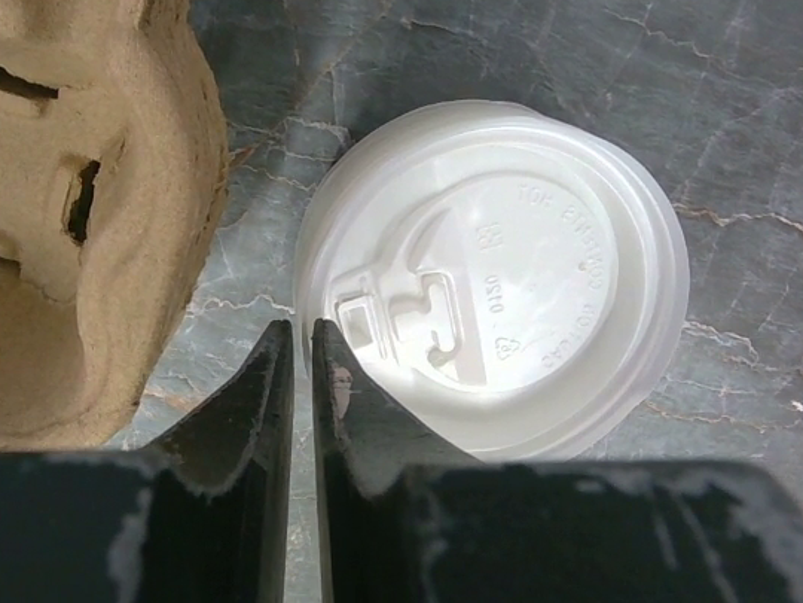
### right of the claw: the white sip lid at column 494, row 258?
Yes

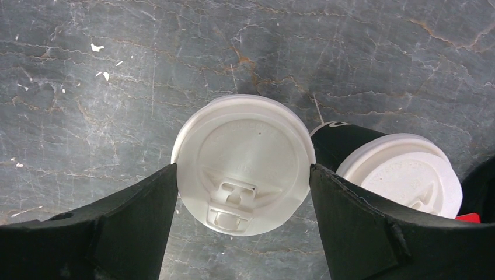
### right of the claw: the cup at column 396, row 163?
Yes

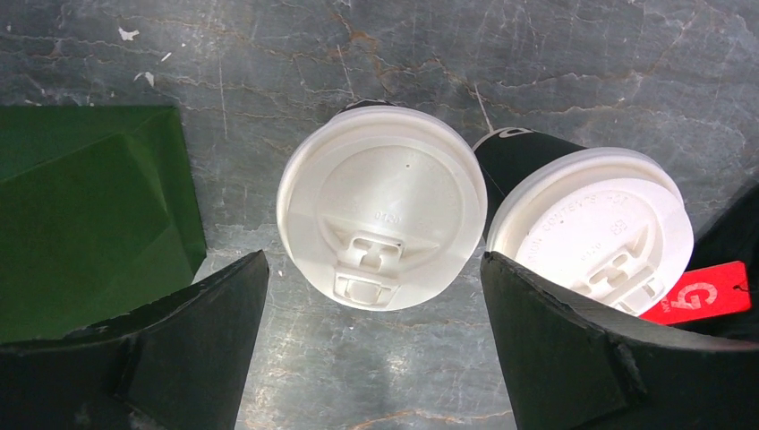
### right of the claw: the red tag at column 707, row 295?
Yes

